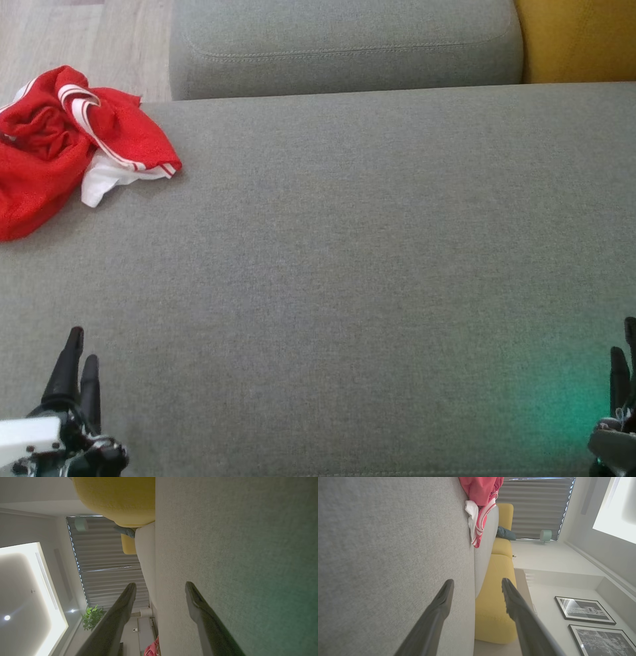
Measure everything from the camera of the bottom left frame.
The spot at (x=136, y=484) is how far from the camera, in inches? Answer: 18.4 inches
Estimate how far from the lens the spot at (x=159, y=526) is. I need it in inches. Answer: 12.0 inches
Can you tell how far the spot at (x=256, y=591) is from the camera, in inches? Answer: 3.4 inches
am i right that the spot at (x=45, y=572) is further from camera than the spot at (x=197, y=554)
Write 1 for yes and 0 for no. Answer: 1
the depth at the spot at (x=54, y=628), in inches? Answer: 112.2 inches
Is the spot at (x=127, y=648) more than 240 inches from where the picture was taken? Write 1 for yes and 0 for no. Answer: 0
